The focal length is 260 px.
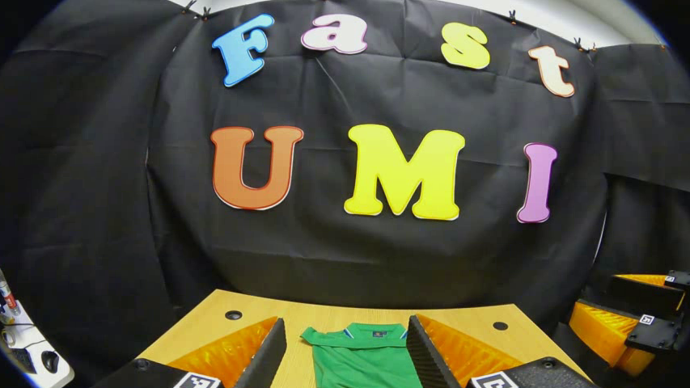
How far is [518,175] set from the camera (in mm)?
674

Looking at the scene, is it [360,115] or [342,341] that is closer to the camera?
[342,341]

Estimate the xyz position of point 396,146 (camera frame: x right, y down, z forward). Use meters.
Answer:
(0.143, -0.152, 0.704)

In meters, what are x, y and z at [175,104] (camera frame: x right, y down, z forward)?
(-0.579, -0.365, 0.704)

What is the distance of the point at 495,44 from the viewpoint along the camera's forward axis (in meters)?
0.67

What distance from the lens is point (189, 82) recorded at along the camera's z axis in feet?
2.33

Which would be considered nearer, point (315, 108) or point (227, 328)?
point (227, 328)

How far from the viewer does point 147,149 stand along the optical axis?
0.70 meters

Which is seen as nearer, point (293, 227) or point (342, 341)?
point (342, 341)

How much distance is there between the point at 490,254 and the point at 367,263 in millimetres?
397

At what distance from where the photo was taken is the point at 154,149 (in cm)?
69.7

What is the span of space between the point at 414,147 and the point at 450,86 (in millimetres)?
264

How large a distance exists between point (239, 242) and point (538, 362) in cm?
81.9

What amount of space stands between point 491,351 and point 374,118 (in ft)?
2.32

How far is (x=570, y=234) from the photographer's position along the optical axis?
67.6 cm

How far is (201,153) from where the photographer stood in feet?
2.43

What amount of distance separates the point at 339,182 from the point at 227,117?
0.44 metres

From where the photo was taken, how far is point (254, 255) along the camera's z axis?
756 mm

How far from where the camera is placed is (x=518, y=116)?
677mm

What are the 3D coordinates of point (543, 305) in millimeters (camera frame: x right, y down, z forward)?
(784, 479, 702)

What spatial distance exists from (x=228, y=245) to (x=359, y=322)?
49.2cm
